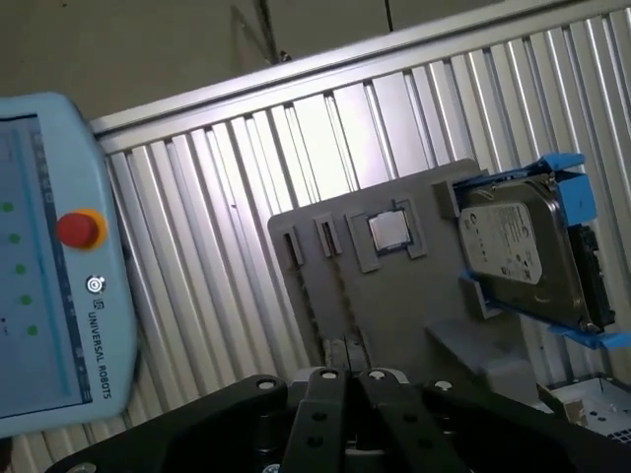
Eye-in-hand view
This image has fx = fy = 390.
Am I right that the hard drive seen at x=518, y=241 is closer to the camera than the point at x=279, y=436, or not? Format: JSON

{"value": false}

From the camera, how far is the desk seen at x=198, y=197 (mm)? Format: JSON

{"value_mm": 372}

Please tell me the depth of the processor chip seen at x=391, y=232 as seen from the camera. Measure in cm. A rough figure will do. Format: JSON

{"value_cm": 36}

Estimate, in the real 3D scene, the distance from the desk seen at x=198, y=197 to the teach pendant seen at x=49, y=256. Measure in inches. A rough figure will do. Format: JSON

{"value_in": 5}

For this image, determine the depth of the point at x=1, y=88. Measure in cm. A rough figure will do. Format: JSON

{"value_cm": 115}

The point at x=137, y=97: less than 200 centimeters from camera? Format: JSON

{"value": true}

